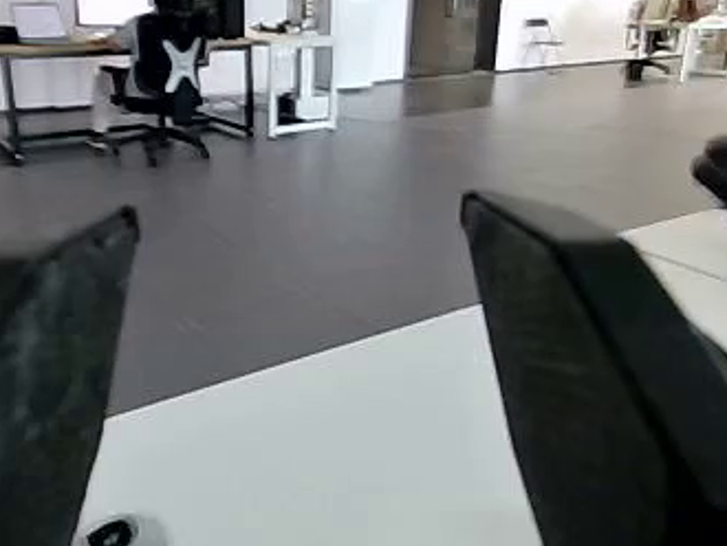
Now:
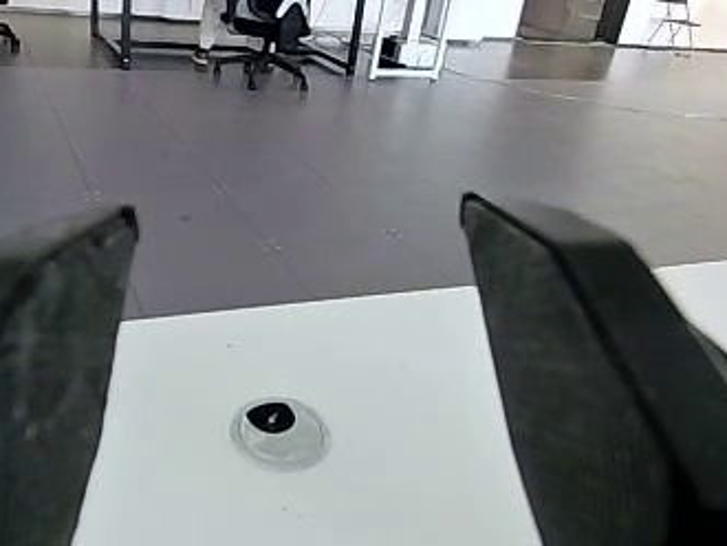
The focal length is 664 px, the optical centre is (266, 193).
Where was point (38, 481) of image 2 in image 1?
on the gripper
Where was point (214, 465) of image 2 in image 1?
out of view
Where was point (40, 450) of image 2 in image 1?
on the gripper
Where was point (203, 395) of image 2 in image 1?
hidden
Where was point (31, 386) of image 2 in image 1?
on the gripper
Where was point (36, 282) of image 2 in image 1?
on the gripper
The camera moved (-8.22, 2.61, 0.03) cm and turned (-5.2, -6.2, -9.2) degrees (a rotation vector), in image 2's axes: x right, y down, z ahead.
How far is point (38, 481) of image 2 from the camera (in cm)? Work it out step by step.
In image 1: it moves with the camera, so can't triangulate
Estimated depth ≈ 6.9 cm
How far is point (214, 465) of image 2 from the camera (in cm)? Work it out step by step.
In image 1: out of view, so can't triangulate
Estimated depth ≈ 37.0 cm
